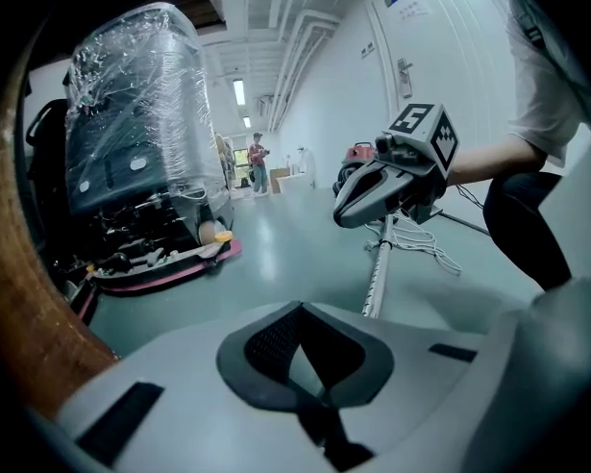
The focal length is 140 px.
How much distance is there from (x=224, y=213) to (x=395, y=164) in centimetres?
69.6

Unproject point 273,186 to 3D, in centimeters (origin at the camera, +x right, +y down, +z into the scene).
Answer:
(-60.5, -137.4, 379.5)

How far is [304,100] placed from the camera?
2.37 metres

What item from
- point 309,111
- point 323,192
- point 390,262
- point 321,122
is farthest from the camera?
point 309,111

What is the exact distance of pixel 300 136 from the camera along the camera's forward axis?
10.219 ft

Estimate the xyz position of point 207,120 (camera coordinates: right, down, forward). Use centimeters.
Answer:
(-41.2, -53.2, 50.0)

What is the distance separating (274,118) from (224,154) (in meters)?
3.19

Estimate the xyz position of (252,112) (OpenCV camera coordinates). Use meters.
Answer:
(-1.428, -4.032, 3.728)

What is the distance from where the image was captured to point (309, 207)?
1.11 meters

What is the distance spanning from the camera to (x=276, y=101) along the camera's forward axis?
309.1 cm

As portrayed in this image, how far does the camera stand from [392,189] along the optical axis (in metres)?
0.14

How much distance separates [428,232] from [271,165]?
5.57m

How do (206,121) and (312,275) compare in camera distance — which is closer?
(312,275)

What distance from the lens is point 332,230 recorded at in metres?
0.69

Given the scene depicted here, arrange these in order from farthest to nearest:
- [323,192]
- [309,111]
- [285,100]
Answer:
[285,100]
[309,111]
[323,192]

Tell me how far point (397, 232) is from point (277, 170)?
3.78 m

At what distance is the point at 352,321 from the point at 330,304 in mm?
274

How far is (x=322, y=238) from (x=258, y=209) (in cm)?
78.2

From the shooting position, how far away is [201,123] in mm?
434

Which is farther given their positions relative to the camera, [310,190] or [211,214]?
[310,190]

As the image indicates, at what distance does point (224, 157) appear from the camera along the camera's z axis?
2139mm

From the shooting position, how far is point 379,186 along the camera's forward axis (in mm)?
152

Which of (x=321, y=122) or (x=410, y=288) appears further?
(x=321, y=122)
